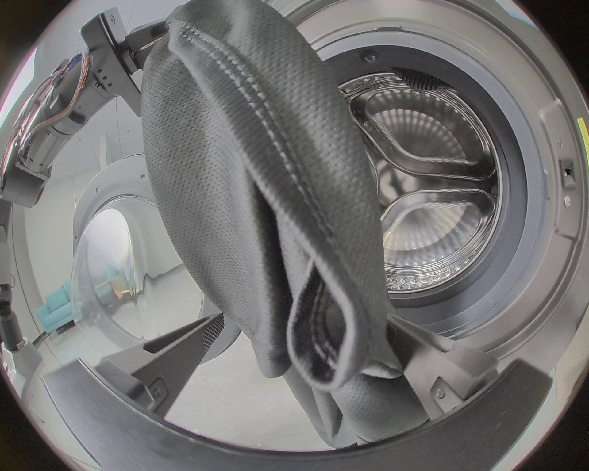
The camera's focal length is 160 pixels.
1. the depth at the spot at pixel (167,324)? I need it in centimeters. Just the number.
24.1
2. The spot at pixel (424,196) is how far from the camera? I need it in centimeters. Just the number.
30.9
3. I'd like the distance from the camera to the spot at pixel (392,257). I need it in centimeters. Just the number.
40.2
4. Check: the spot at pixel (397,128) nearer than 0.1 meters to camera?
No.
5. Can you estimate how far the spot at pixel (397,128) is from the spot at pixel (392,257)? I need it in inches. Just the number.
13.2
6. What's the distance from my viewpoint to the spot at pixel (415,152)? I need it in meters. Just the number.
0.285
